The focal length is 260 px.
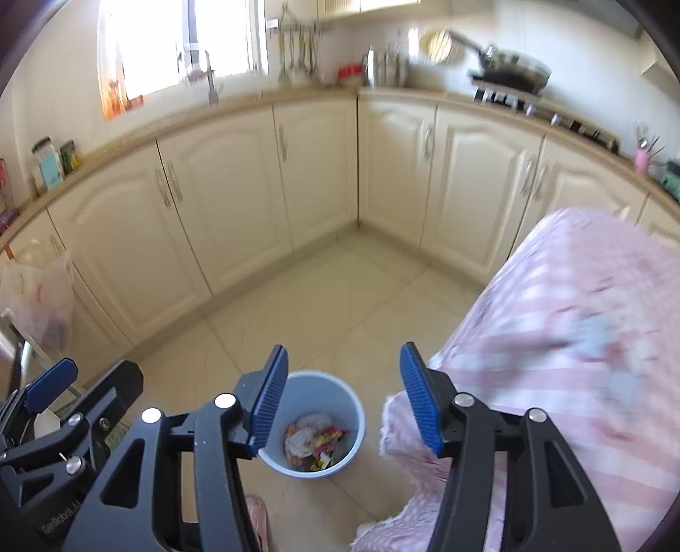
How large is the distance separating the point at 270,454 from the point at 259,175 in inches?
35.98

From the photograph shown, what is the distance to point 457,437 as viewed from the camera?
0.062 metres

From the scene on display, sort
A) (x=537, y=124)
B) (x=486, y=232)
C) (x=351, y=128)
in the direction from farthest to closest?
(x=351, y=128)
(x=486, y=232)
(x=537, y=124)

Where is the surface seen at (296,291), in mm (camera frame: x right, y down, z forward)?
(-207, 30, 1153)

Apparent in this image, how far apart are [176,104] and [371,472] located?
5.693 ft

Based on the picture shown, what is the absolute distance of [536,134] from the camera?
555 mm

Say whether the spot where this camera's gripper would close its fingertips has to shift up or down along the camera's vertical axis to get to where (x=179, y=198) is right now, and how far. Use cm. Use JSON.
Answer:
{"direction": "up", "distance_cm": 32.5}

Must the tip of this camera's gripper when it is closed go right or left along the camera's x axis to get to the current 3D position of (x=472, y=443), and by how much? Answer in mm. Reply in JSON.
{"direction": "right", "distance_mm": 34}

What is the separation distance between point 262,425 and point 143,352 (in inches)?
46.16

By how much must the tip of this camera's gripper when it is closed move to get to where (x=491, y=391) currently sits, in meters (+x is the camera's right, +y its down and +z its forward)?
(0.096, 0.034, 0.013)

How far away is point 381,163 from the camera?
3.702ft

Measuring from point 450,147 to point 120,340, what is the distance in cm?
150.2

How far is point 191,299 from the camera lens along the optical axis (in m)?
0.947

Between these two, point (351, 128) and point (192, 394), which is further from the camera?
point (351, 128)

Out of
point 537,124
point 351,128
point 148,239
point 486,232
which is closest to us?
point 537,124

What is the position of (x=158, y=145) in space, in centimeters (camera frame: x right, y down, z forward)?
(-56.8, -42.6, 57.3)

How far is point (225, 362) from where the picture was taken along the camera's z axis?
0.883 m

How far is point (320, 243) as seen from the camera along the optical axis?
1.341m

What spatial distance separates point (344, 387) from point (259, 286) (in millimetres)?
779

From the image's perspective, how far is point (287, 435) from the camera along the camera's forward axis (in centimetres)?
64.5

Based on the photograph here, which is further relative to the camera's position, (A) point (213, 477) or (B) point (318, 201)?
(B) point (318, 201)

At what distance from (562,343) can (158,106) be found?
1.565 metres

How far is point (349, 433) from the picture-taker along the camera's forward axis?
662 millimetres

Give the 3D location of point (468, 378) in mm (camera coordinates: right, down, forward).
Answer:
(92, 70, 169)

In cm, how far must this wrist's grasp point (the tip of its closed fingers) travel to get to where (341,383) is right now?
45.6

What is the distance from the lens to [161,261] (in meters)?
0.780

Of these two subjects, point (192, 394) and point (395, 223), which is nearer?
point (192, 394)
